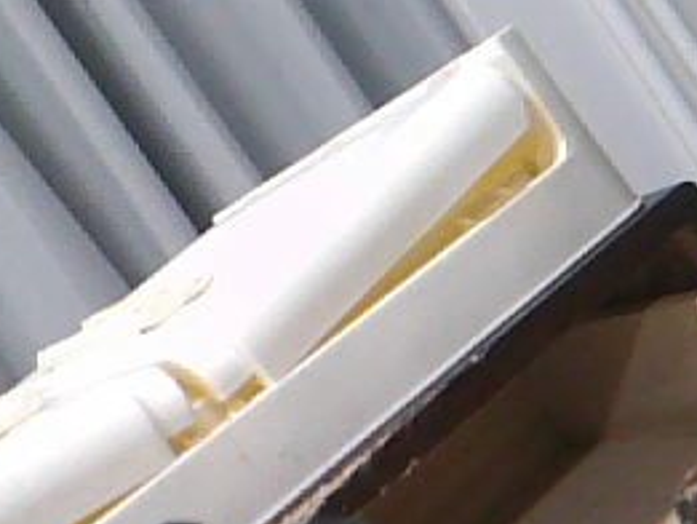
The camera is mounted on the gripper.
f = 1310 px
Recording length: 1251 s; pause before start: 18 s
Is the point at x=441, y=126 farther from the camera than the point at x=628, y=351, or is it the other way around?

The point at x=628, y=351.

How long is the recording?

The recording is 1251 s long.

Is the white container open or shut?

The white container is open.

Depth to the point at x=142, y=132, please. Use centimetres.

Approximately 96.5 centimeters.

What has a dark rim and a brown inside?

An open, box-like object

Camera-to-point at x=604, y=458 range in centimetres?

Approximately 49.3 centimeters.

What is the true 3D distance from the point at x=142, y=132 to the point at x=604, y=458 in centimetres?

Approximately 55.8 centimeters.

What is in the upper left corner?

It is a grey surface with ridges running diagonally.

